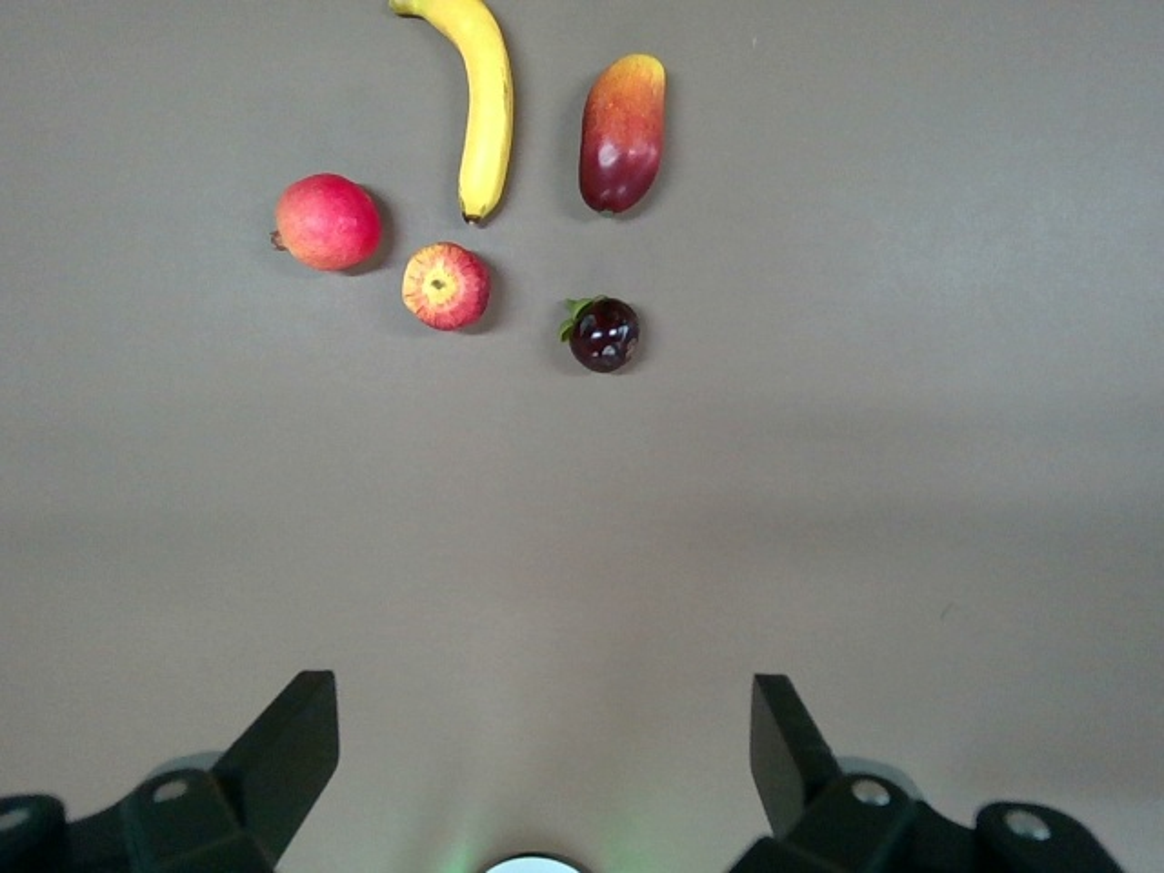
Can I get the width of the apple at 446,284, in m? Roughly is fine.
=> about 0.07 meters
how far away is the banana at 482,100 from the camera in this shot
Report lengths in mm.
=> about 553 millimeters
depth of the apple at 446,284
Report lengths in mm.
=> about 554 millimeters
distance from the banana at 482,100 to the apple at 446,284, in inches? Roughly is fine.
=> about 6 inches
